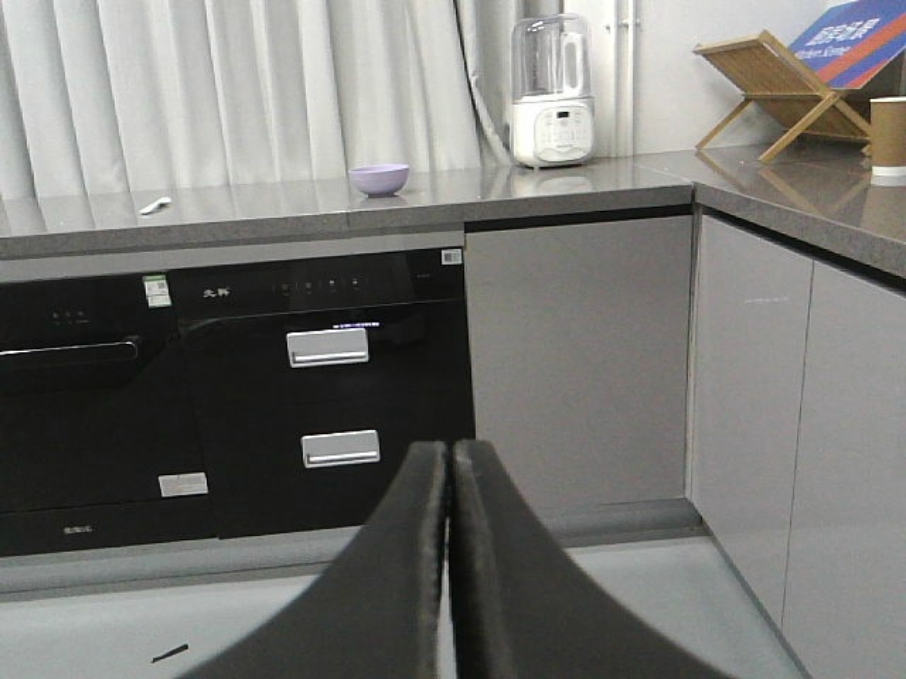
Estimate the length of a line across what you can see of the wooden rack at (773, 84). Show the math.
Actual size: about 24.4 cm
Edge pixels: (763, 31), (785, 148)
Apparent size = sqrt((785 - 763)^2 + (148 - 31)^2) = 119 px
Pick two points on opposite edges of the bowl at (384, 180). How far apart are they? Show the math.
Actual size: about 11.4 cm
Edge pixels: (351, 180), (405, 180)
Apparent size = 405 - 351 = 54 px
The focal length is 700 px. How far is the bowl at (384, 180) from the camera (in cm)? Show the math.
Distance = focal length * actual size / apparent size = 700 * 11.4 / 54 = 147.8 cm
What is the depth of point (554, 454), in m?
1.573
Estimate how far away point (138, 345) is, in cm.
143.1
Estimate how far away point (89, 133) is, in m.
1.909
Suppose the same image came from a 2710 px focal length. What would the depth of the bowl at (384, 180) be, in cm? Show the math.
Distance = focal length * actual size / apparent size = 2710 * 11.4 / 54 = 572.1 cm
